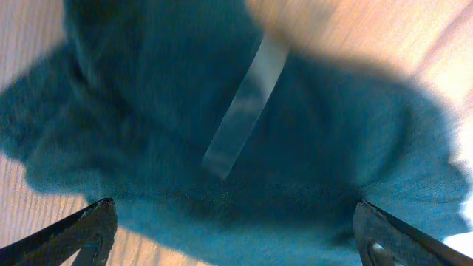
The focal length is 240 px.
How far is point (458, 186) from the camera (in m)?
0.12
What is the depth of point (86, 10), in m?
0.13
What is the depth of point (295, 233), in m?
0.13
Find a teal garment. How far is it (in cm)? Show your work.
Pixel: (114, 109)
Edge pixels: (47, 56), (458, 233)
Size in pixels = √((458 − 47)² + (233 − 56)²) = 447 px
Physical size ≈ 24.8 cm
Depth = focal length × physical size / size in pixels = 240 × 24.8 / 447 = 13.3 cm
